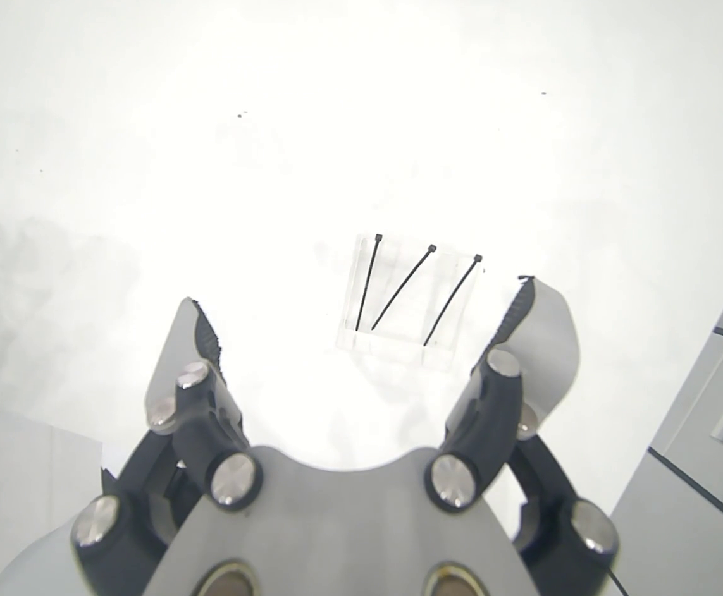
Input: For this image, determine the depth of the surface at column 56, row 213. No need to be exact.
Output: Depth: 0.27 m.
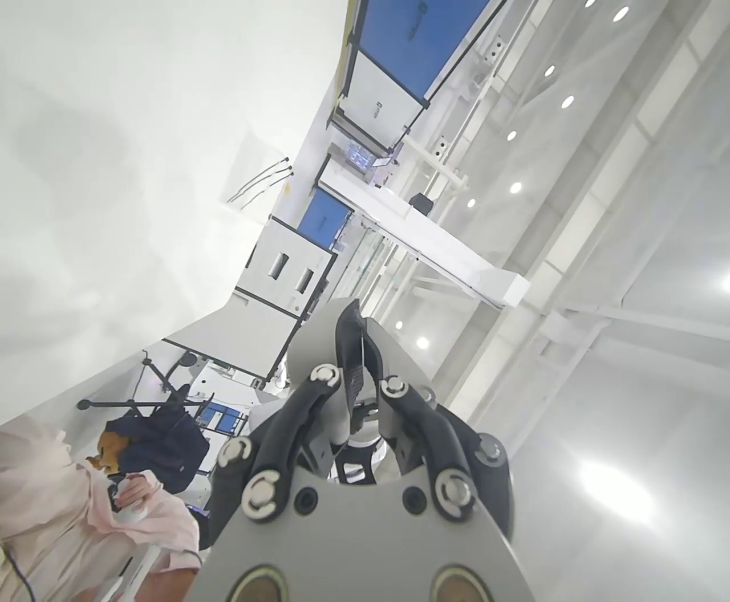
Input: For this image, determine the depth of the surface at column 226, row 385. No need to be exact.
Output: Depth: 2.98 m.
